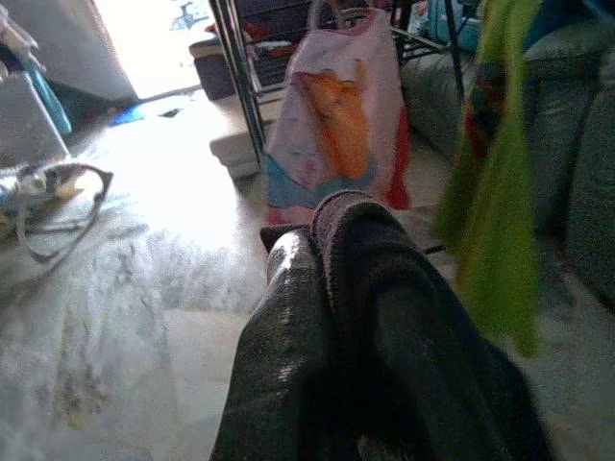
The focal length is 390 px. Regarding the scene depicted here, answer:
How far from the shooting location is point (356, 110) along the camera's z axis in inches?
18.41

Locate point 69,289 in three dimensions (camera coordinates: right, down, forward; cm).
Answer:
(-77.2, 18.3, 123.0)

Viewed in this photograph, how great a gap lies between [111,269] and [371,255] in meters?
1.38

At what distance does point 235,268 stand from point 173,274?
7.98 inches

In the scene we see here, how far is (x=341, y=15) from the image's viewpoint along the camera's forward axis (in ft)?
1.46

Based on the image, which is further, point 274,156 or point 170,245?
point 170,245

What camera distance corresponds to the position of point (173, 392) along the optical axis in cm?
88.6

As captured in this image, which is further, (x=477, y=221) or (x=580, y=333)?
(x=580, y=333)

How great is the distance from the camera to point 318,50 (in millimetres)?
396

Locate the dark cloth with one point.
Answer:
(413, 327)

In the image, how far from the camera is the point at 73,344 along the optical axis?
3.422 feet

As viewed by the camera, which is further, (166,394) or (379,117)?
(166,394)

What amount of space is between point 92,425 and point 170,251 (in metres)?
0.57

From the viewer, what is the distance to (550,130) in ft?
2.94

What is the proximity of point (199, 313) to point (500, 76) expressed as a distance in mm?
899

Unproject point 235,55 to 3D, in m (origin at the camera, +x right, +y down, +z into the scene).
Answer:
(-0.217, -0.504, 1.104)

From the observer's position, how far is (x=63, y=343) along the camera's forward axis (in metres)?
1.05

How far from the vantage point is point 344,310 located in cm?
6.2
